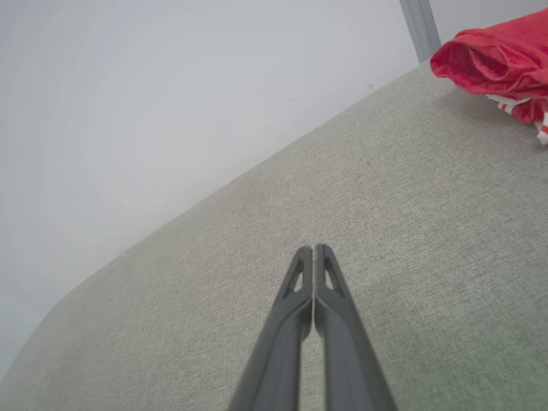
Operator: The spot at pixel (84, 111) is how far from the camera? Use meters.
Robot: 0.586 meters
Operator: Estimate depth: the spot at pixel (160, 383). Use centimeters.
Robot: 23.3 centimeters
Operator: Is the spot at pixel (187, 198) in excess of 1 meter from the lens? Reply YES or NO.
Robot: NO
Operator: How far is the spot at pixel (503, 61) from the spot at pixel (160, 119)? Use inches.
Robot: 22.9 inches
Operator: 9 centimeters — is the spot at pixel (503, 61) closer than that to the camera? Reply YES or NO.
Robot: NO
